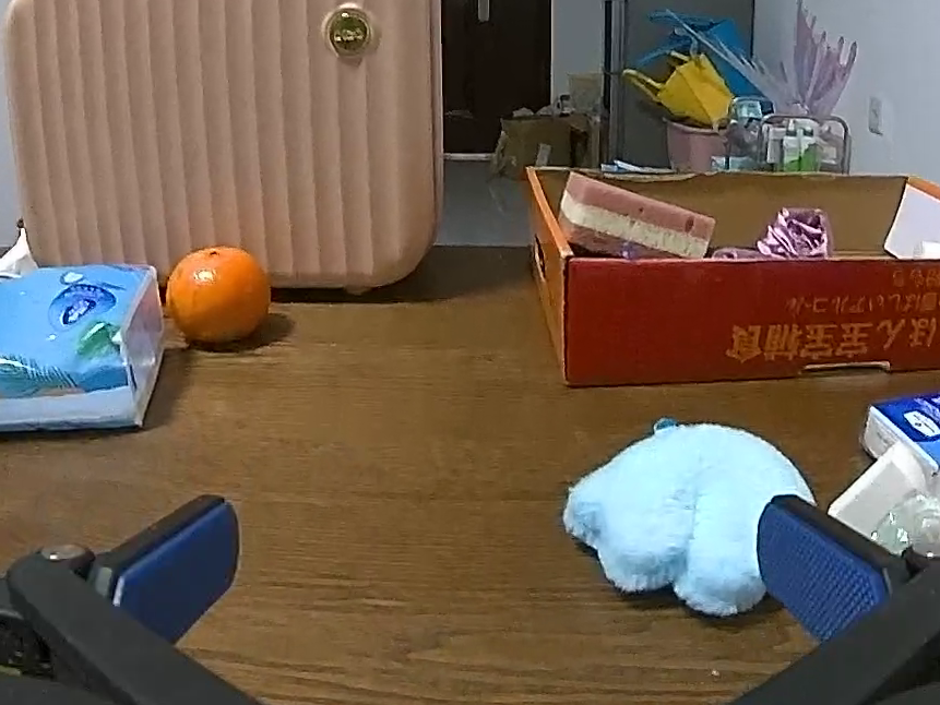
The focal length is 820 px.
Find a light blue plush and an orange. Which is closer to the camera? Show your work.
Light blue plush: pixel (670, 510), depth ≈ 26.9 cm
Orange: pixel (216, 294), depth ≈ 45.7 cm
Comparison: 26.9 < 45.7
Closer: light blue plush
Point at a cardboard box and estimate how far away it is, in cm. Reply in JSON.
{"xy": [628, 323], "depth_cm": 41.1}
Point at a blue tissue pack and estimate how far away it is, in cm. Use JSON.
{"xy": [52, 347], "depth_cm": 35.4}
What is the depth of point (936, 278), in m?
0.41
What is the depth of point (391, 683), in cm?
23.3
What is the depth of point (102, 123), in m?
0.49
